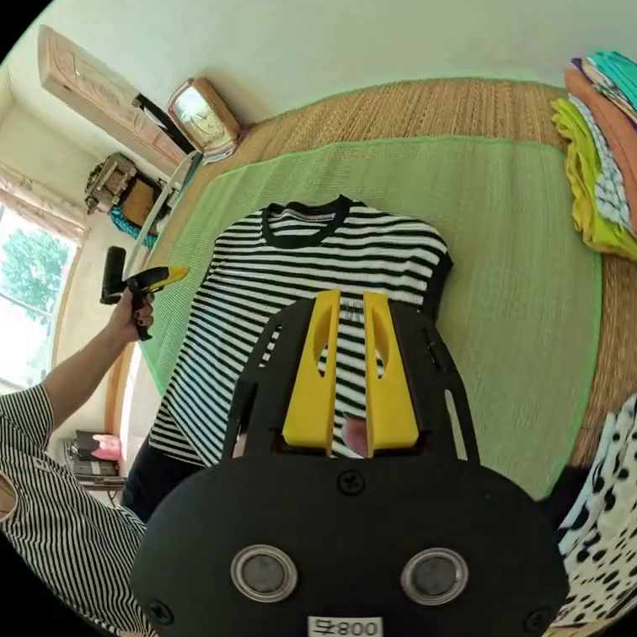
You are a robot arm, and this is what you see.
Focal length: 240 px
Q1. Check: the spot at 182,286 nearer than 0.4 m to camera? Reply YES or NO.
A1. NO

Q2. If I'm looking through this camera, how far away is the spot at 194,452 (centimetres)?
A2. The depth is 42.0 cm.

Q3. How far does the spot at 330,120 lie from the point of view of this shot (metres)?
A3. I'd say 0.448 m.

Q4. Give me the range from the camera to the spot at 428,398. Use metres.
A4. It's about 0.067 m away.

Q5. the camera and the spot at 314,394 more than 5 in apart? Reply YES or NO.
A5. NO

